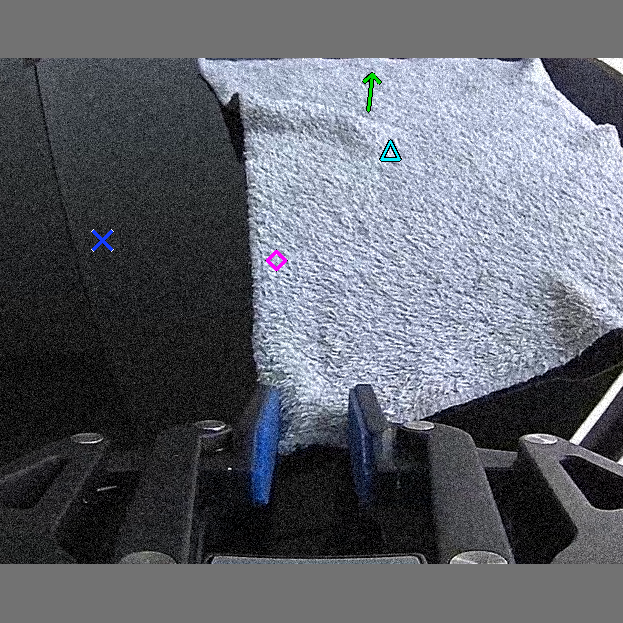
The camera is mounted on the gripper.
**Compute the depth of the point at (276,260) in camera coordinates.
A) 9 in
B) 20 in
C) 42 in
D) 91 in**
A)

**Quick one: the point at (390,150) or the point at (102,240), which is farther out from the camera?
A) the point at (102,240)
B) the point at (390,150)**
B)

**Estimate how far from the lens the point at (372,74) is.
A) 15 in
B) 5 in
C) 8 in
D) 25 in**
A)

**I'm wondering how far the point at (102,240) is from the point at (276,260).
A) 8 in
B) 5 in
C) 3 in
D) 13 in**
C)

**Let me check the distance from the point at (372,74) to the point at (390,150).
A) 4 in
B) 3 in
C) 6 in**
A)

